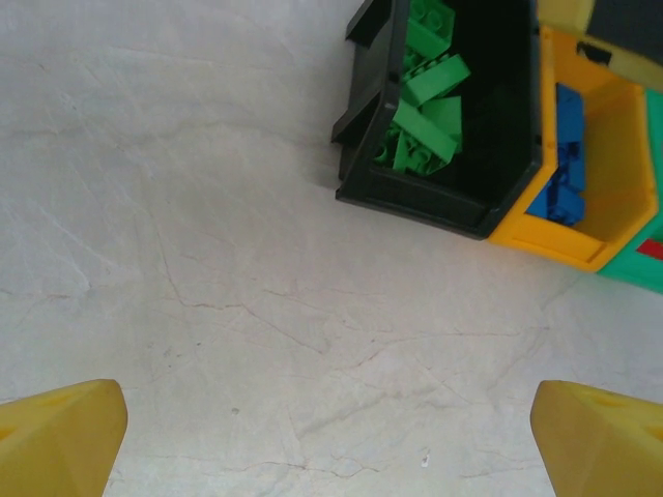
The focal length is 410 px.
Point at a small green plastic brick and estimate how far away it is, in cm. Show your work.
Pixel: (438, 80)
Edge pixels: (428, 69), (442, 96)
Size in pixels = sqrt((442 - 428)^2 + (96 - 69)^2) = 30 px
True size: about 2.2 cm
Depth = focal length * true size / size in pixels = 410 * 2.2 / 30 = 30.1 cm
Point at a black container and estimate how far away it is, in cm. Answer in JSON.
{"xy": [466, 199], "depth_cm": 27.0}
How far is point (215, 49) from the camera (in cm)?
27.1
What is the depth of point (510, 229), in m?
0.285
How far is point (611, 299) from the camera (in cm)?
38.8
